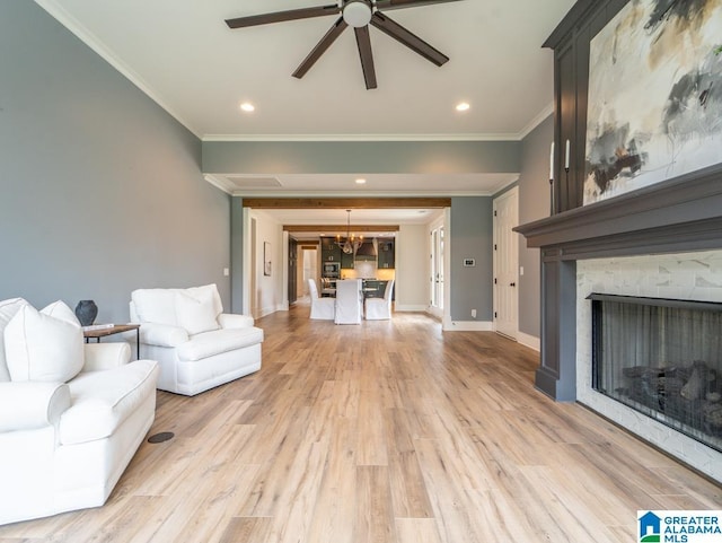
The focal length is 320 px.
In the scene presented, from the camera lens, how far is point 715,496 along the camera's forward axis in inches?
58.2

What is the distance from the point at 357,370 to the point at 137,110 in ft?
11.8

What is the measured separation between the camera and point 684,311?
5.84ft

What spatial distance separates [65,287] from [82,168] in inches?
39.6

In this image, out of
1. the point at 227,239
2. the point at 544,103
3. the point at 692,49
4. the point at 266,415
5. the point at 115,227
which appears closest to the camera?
the point at 692,49

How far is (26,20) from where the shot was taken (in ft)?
7.46

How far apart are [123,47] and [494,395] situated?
4.48 metres

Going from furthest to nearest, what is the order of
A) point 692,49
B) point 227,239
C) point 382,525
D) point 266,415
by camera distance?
point 227,239
point 266,415
point 692,49
point 382,525

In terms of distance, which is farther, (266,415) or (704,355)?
(266,415)

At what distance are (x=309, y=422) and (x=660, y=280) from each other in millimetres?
2380

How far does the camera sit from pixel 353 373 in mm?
3375

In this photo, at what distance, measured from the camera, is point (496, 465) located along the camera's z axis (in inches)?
68.1

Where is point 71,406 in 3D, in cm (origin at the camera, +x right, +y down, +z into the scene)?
(-126, 59, 140)

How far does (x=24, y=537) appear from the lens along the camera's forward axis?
49.5 inches

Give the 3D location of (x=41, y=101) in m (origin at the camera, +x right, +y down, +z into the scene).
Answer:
(-2.36, -1.25, 2.38)

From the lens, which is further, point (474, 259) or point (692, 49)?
point (474, 259)

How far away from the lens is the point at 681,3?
1686mm

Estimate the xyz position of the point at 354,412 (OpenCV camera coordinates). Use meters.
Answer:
(-0.05, 1.05, 2.40)

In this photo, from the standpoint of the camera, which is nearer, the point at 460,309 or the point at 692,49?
the point at 692,49

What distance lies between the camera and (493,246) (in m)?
5.93

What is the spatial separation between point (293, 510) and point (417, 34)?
11.2 feet

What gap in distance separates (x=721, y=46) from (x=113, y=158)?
4.31m

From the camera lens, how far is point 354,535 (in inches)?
50.0
